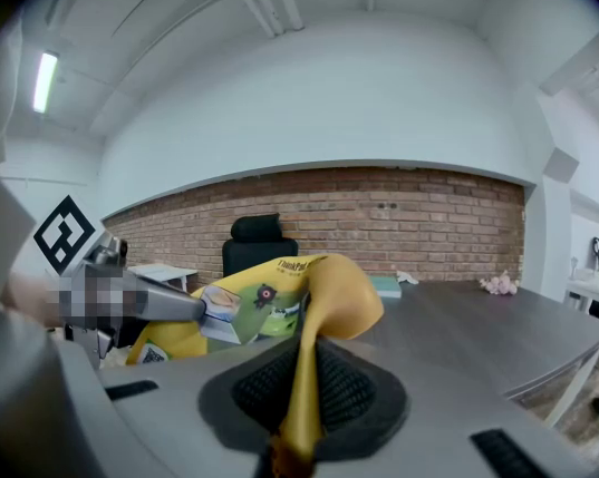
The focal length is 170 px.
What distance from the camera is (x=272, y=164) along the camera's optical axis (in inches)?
36.44

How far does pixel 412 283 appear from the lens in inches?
31.55

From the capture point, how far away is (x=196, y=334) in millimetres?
154

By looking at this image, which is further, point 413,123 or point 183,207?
point 183,207

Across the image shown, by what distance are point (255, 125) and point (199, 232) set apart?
89.0 cm

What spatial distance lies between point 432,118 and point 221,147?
130.9 cm

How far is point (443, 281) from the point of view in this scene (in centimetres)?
78.2

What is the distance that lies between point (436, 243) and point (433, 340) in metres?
0.704

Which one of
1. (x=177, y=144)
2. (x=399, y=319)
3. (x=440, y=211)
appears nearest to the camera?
(x=399, y=319)

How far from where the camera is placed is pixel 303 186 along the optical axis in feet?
3.318

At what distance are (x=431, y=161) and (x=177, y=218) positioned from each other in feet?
6.131

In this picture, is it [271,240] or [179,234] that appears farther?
[179,234]

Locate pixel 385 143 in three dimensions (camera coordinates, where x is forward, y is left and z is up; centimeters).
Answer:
(75.6, -43.8, 50.9)

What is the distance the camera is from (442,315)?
0.423 meters

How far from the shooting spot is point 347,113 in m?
0.806

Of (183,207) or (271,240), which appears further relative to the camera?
(183,207)

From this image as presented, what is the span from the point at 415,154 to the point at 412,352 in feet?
2.924

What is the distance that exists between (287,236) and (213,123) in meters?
1.022

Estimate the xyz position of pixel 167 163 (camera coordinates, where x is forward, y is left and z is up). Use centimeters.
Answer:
(120.6, 113.8, 66.6)

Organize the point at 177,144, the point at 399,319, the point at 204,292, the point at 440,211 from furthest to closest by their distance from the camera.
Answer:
1. the point at 177,144
2. the point at 440,211
3. the point at 399,319
4. the point at 204,292

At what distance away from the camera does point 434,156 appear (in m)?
0.683

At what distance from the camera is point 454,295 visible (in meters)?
0.564

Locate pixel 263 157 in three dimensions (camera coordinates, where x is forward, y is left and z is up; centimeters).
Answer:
(94.2, 21.3, 48.1)
